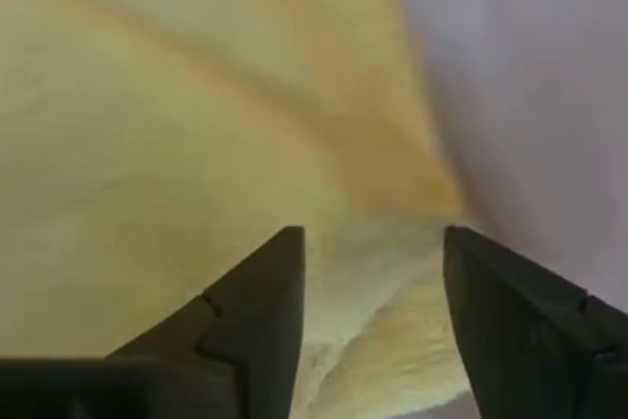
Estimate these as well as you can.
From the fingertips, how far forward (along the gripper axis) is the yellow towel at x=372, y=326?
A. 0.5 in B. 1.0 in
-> A.
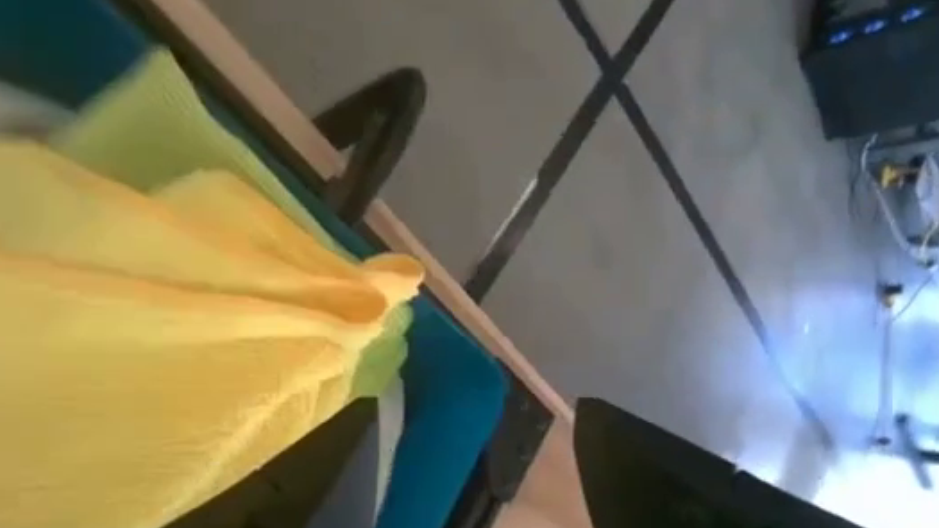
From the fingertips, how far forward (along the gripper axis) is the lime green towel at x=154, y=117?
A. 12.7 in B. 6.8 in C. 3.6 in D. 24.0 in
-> C.
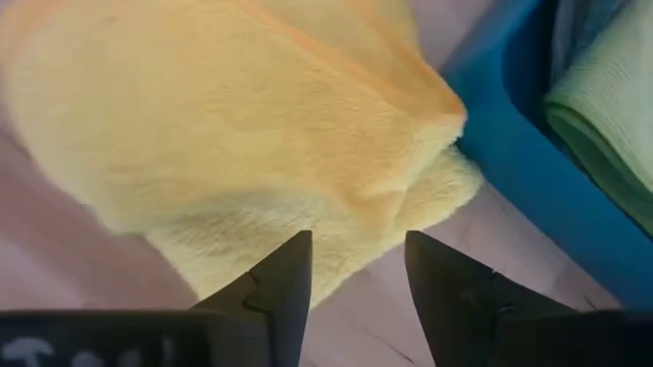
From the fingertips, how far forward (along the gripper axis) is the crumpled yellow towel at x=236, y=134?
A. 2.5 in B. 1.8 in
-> B.
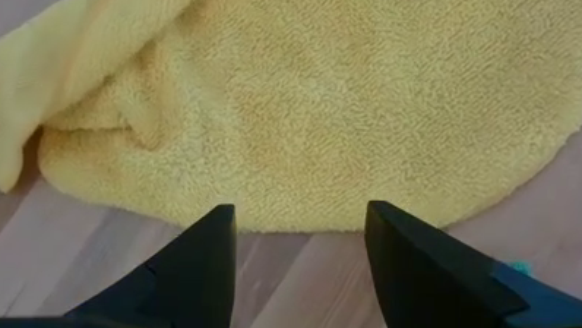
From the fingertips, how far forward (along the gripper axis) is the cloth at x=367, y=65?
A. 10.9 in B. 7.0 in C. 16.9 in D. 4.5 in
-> D.
